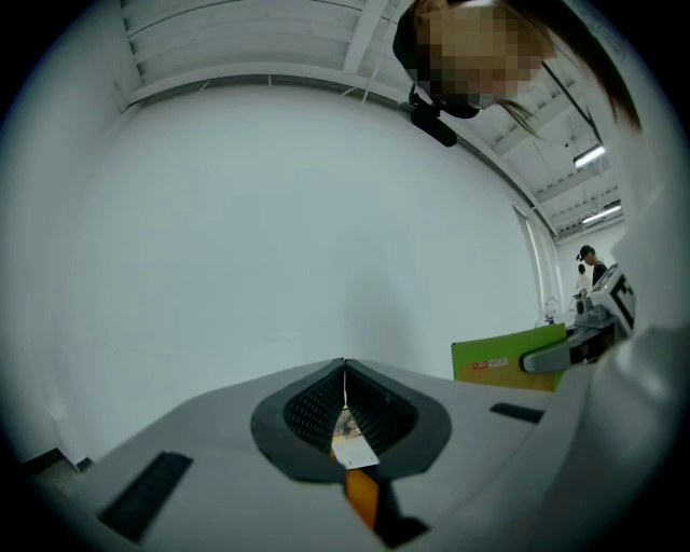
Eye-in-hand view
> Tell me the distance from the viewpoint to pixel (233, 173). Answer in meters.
0.522 meters
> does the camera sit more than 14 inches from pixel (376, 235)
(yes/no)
yes
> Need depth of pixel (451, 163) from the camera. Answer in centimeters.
105.5 centimeters
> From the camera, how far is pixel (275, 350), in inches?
17.5 inches
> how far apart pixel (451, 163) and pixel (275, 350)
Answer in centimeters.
171.2 centimeters
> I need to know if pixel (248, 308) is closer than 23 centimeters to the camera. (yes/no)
no
